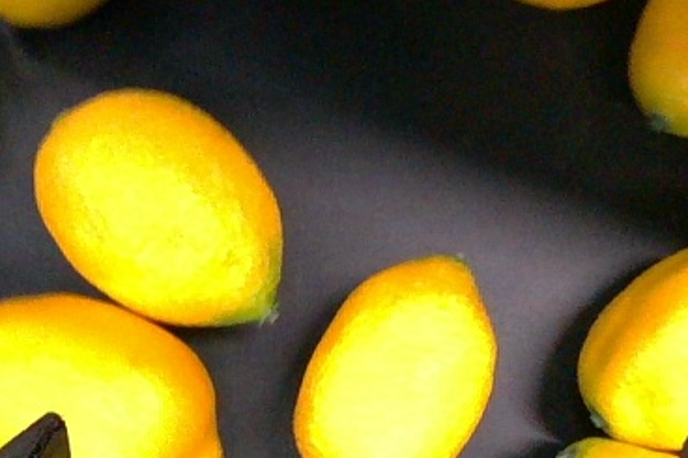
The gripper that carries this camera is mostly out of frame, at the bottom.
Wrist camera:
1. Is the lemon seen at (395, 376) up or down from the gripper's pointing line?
down
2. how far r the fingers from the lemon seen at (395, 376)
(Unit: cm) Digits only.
11.0
